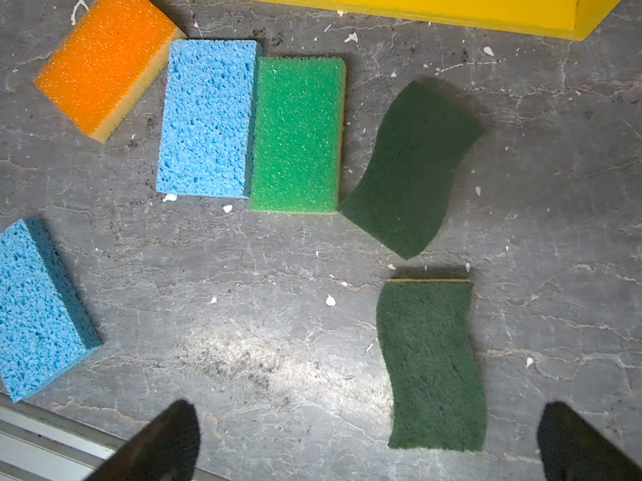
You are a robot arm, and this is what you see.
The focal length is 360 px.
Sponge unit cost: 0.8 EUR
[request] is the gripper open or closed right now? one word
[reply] Open
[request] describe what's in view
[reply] Several sponges in orange, blue and green lie on a grey marbled surface, with part of a yellow object at the top, a metal rail at the lower left and two dark gripper tips at the bottom.
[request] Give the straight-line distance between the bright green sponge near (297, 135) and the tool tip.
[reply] 8.6 in
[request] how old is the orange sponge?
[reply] Can't tell its age from a photo.
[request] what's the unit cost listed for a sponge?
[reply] 0.8 EUR
